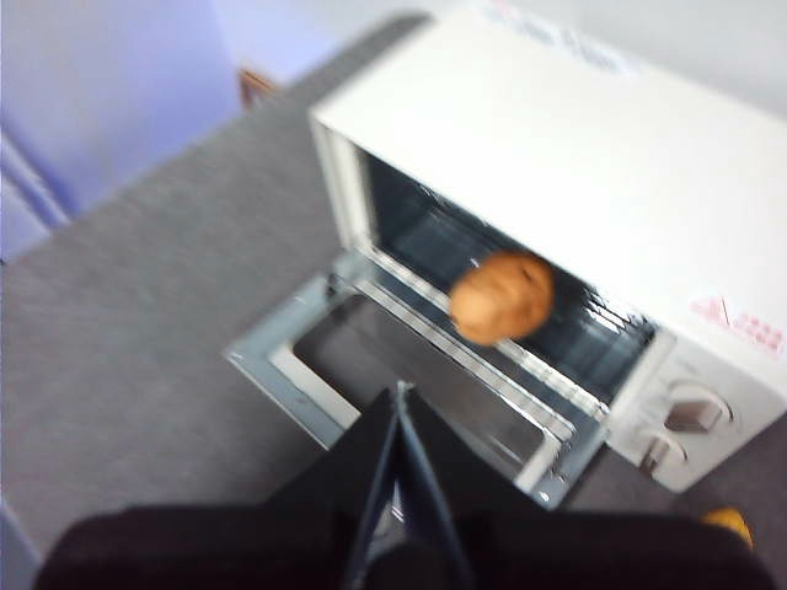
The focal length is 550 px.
**Question:** If the screen darkens row by row starting at the bottom, which of the orange-brown potato at pixel 501,300 or the cream-white oven at pixel 498,134 goes dark first?
a) the cream-white oven b) the orange-brown potato
**Answer:** b)

**Question:** Scanning the photo from top to bottom, do you reach the cream-white oven at pixel 498,134 before the orange-brown potato at pixel 501,300?
a) yes b) no
**Answer:** a)

